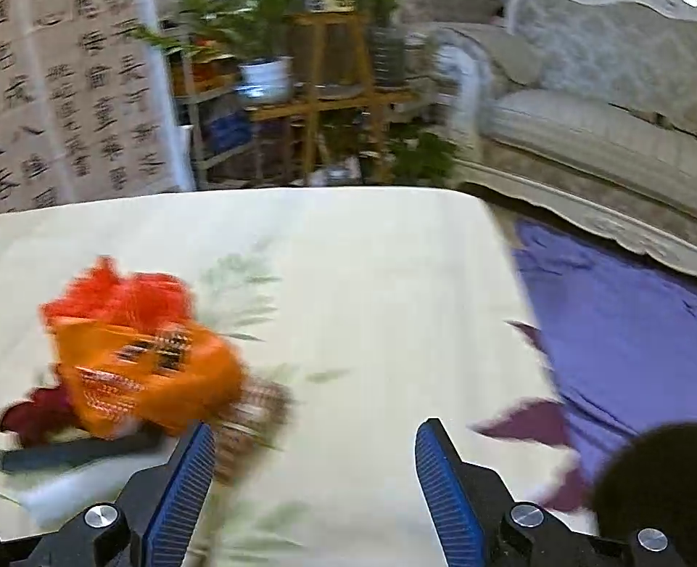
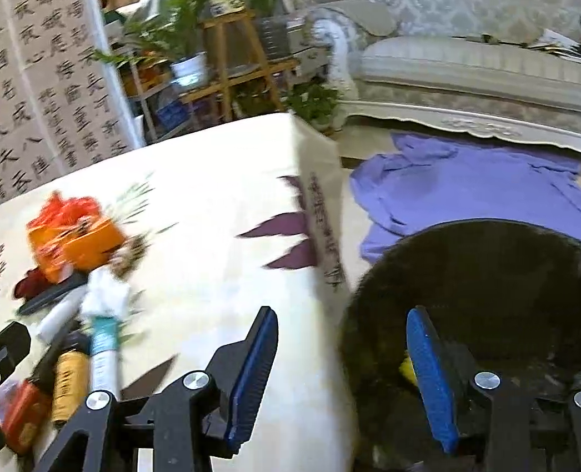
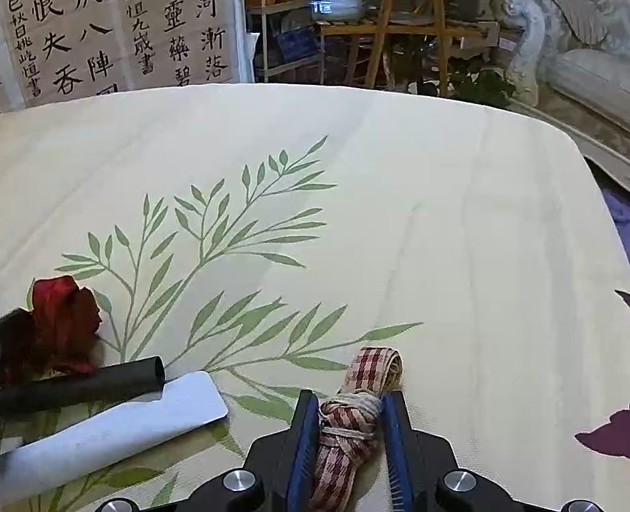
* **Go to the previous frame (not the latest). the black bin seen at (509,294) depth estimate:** 0.311 metres
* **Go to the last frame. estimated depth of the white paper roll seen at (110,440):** 0.108 metres
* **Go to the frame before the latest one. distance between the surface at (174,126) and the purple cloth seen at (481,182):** 1.456 metres
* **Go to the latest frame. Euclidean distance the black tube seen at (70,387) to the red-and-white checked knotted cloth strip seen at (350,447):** 0.102 metres
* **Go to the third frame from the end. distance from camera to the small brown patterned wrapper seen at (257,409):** 0.190 metres
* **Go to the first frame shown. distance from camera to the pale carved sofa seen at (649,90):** 1.515 metres
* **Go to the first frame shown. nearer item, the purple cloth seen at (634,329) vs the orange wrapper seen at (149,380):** The orange wrapper
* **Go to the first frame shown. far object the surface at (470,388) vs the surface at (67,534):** The surface at (470,388)
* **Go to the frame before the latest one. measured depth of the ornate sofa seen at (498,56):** 1.155 metres
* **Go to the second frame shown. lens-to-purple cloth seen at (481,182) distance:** 1.218 metres
